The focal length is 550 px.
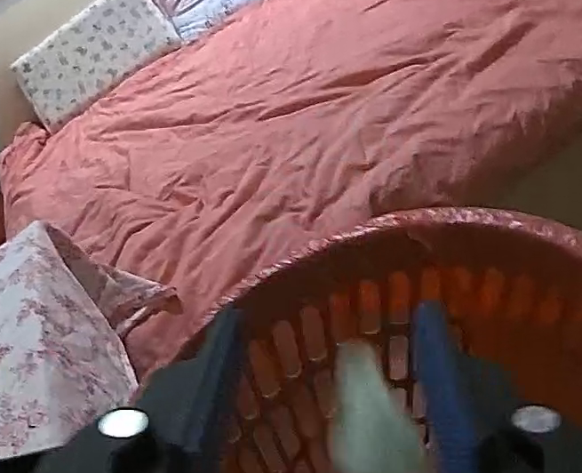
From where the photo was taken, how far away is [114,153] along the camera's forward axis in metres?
1.53

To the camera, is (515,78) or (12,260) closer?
(12,260)

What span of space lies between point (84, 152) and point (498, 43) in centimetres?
128.5

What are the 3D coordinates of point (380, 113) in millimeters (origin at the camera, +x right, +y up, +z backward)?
(154, 211, -922)

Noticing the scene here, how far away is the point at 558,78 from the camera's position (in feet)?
2.57

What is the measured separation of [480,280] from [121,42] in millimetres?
2136

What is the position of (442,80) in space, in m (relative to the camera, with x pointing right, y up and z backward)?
(0.264, 0.270, -0.905)

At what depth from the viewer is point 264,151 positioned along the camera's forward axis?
104.2 centimetres

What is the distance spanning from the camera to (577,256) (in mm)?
218

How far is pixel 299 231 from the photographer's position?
770 mm

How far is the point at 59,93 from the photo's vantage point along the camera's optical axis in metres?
2.04

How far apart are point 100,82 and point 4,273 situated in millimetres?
1780

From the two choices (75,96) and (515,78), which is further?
(75,96)

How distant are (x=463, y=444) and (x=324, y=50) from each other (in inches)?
54.24

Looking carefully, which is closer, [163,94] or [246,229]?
[246,229]

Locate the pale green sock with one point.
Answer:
[387,457]

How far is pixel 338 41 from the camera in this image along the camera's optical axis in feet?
4.46

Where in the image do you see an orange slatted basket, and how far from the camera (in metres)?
(521, 226), 0.244 metres

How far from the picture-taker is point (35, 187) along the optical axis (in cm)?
160.0
